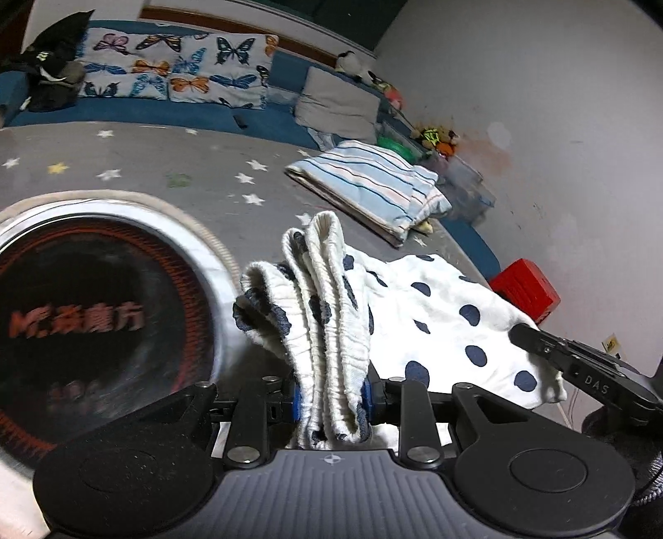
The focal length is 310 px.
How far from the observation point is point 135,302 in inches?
7.71

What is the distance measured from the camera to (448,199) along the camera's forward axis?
5.412ft

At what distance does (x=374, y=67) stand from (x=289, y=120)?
5.109 feet

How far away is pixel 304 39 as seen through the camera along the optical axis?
6.187ft

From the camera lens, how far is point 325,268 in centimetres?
12.5

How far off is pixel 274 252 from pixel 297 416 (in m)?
0.220

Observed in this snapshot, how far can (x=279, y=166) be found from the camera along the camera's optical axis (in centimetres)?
42.7

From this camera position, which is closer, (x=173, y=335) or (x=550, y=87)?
(x=173, y=335)

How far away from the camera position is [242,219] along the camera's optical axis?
1.017 ft

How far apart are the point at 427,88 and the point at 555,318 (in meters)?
1.877

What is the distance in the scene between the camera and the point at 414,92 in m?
2.053

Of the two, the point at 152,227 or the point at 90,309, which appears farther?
the point at 152,227

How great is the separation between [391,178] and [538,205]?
1465 mm

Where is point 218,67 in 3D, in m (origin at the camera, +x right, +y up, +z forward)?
(-0.604, 1.153, 1.223)

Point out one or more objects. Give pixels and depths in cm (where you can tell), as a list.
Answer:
- folded striped cloth (373, 183): 43.1 cm
- polka-dot garment (435, 303)
- red box (526, 290): 122.6 cm
- grey star-print table cover (174, 166): 31.2 cm

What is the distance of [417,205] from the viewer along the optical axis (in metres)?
0.435

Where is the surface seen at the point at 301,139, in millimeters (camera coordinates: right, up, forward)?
(-165, 757, 1439)

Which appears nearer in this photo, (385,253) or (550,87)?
(385,253)
